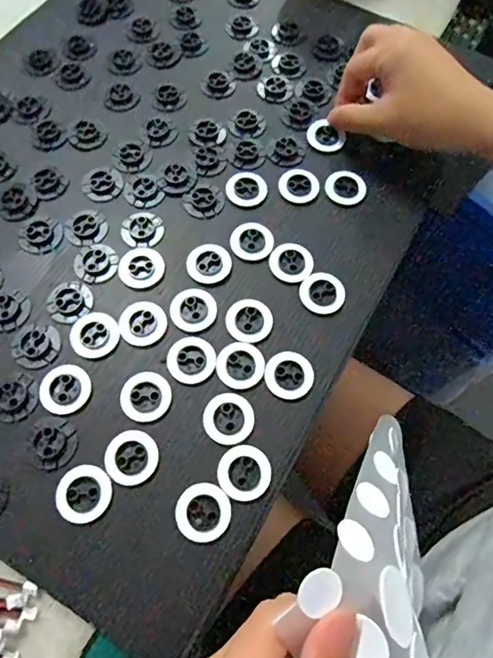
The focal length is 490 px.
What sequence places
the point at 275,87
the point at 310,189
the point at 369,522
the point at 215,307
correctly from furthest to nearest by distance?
the point at 275,87 → the point at 310,189 → the point at 215,307 → the point at 369,522

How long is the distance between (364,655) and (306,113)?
0.334m

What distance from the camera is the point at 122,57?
0.378 meters

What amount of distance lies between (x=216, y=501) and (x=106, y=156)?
0.243 metres

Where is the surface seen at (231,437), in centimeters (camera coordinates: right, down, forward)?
(-0.8, 6.0, 27.3)

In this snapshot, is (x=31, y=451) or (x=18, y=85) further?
(x=18, y=85)

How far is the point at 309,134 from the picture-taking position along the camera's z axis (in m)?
0.355

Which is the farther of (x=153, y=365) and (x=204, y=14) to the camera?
(x=204, y=14)

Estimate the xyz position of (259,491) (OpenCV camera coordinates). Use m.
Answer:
(0.007, 0.087, 0.264)

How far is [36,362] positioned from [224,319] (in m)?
0.113

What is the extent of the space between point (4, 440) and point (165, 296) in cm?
12.0

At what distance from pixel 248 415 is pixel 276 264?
0.099 meters

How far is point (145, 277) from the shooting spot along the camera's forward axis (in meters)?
0.308

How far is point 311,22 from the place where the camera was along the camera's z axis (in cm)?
39.8

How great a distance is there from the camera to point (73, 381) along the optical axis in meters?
0.283

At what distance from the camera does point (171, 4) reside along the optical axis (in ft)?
1.322

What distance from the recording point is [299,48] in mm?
389

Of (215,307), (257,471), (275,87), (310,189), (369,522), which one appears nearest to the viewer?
(369,522)

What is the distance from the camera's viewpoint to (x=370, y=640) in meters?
0.190

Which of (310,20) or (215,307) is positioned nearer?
(215,307)

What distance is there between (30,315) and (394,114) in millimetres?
262

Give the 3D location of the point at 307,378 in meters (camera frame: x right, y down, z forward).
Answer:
(0.036, 0.029, 0.287)

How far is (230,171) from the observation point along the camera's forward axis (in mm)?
342
